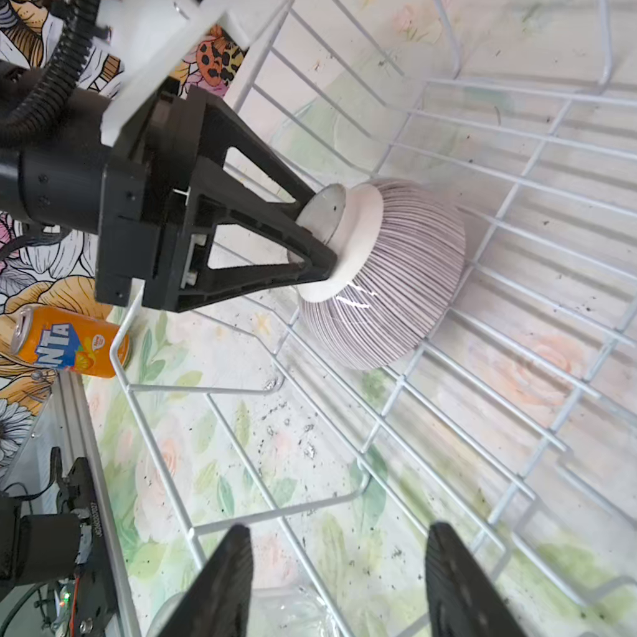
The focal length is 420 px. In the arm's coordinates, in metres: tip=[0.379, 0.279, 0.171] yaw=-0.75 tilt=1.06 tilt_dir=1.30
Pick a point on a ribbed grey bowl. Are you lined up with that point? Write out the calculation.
Ribbed grey bowl: at (376, 320)
Spot straight below the gripper: (537, 521)
Gap right in the image ≈ -0.041 m
Gap up in the image ≈ 0.088 m
Image right, in the arm's axes = (cos(yaw), sin(yaw)) = (cos(-0.75), sin(-0.75)) = (0.732, -0.682)
Image up, in the arm's axes = (-sin(yaw), cos(yaw)) = (0.682, 0.732)
Move = gap right · image right + gap up · image up = -0.041 · (0.732, -0.682) + 0.088 · (0.682, 0.732) = (0.030, 0.092) m
Target = tip + move = (0.379, 0.279) + (0.030, 0.092) = (0.409, 0.371) m
Distance to move = √(0.030² + 0.092²) = 0.097 m
Lined up (within 0.02 m)? 0.097 ≥ 0.02, so no
